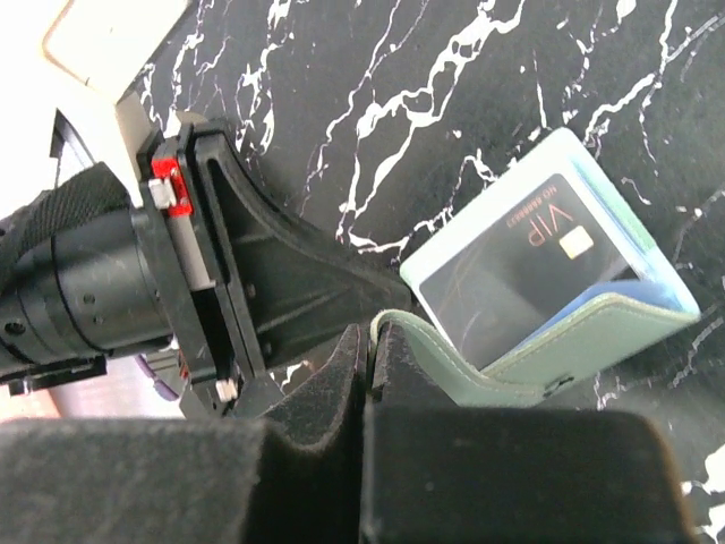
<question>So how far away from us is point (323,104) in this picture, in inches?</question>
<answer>11.3 inches</answer>
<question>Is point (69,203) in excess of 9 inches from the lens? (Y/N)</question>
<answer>N</answer>
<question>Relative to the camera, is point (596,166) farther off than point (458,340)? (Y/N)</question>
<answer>N</answer>
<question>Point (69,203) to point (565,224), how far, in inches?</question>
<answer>7.2 inches</answer>
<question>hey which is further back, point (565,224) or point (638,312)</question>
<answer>Point (565,224)</answer>
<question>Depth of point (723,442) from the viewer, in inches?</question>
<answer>6.3 inches</answer>
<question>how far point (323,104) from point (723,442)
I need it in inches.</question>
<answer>9.8 inches</answer>
